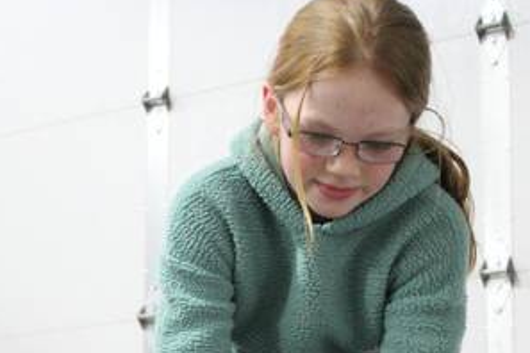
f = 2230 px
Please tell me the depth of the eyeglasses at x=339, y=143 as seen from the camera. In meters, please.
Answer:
2.327m from the camera.
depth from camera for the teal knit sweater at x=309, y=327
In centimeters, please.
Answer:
Approximately 249.9cm.
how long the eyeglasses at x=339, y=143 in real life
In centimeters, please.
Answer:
close to 12.9cm
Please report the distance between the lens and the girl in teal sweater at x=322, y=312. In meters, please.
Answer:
Somewhere near 2.485m.
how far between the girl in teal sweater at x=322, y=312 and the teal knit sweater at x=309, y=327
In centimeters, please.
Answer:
2.4cm
